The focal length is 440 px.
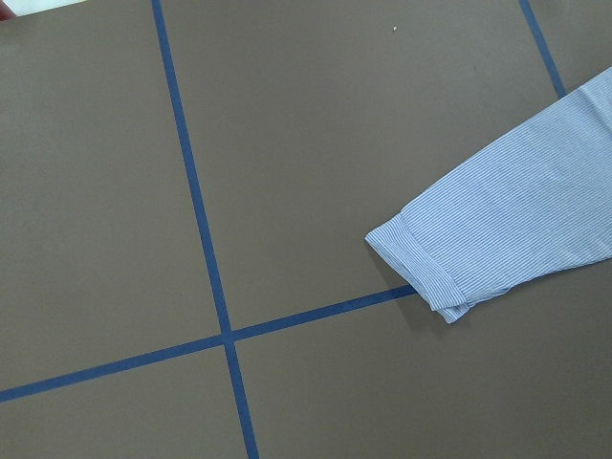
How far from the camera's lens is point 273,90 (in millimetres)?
475

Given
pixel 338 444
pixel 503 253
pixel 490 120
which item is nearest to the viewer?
pixel 338 444

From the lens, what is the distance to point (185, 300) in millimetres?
432

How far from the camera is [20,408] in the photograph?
412 millimetres

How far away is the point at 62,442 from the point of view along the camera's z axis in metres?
0.41

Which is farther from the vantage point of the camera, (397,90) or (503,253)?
(397,90)

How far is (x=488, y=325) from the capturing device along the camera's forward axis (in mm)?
427

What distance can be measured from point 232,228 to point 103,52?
24.5 centimetres

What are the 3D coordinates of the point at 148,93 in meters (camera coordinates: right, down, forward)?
(-0.168, -0.148, 0.474)

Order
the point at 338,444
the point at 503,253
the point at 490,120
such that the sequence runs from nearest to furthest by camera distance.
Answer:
the point at 338,444 < the point at 503,253 < the point at 490,120

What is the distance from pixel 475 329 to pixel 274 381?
198mm

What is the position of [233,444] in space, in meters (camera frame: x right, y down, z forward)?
(-0.066, 0.194, 0.407)

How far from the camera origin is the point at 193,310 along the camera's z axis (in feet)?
1.41

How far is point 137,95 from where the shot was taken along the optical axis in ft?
1.55

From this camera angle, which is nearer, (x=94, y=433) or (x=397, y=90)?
(x=94, y=433)

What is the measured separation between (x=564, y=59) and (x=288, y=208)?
342 millimetres

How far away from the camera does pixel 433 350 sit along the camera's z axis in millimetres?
423

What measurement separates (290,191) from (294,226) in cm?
3.6

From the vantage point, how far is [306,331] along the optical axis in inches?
16.78

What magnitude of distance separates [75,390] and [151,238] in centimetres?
15.8

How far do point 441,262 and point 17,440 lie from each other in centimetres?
42.8

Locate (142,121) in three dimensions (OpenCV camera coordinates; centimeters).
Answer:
(-17.2, -11.6, 46.8)

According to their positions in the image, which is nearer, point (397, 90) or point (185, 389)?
point (185, 389)
